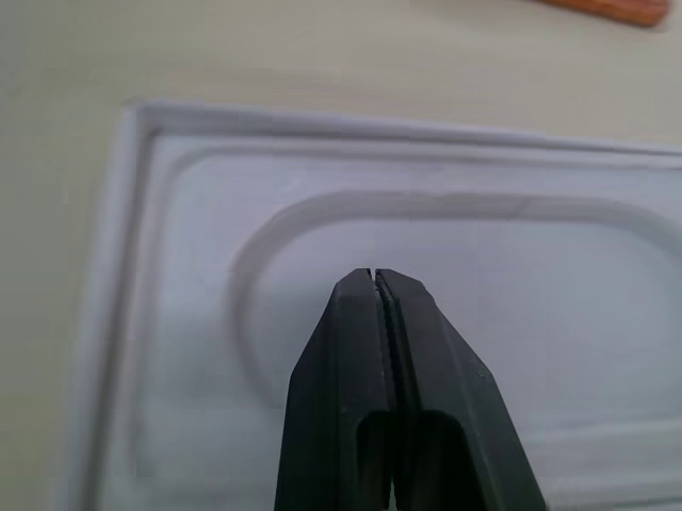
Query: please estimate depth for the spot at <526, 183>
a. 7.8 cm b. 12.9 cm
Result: b.
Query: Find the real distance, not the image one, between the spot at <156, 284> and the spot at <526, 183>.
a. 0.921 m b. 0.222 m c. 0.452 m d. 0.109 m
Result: d.
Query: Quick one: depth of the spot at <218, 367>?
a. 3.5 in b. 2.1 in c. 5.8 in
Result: a.
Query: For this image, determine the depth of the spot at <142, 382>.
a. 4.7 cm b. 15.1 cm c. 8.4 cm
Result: c.
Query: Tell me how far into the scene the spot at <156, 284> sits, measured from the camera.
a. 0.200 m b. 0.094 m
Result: b.
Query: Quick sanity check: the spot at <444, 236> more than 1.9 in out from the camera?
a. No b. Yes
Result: b.
